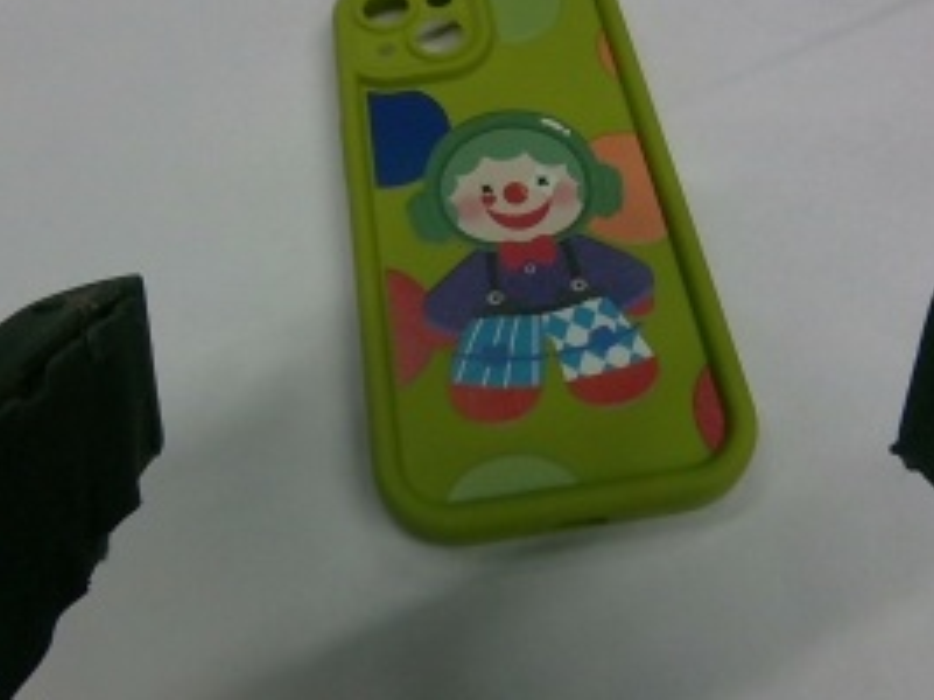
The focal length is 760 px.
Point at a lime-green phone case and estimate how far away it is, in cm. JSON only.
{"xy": [564, 418], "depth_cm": 15.1}
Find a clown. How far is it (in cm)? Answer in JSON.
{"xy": [543, 288], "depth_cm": 16.4}
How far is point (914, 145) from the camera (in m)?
0.19
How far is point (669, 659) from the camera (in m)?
0.14
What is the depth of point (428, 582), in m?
0.15
